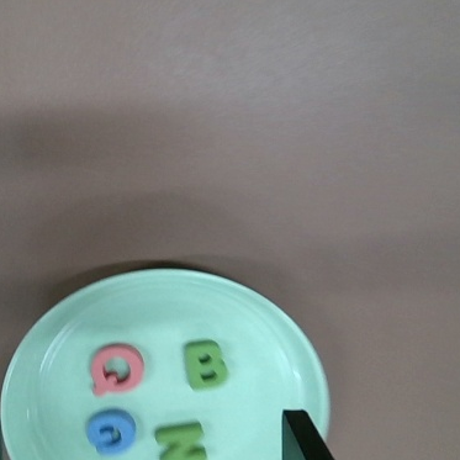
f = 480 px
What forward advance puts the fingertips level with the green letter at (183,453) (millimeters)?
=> 139 mm
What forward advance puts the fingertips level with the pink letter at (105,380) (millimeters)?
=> 128 mm
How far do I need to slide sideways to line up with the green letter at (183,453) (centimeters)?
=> right 1.9 cm
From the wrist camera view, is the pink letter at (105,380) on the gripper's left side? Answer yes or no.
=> yes
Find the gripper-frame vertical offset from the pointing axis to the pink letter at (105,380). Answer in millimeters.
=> down 39 mm
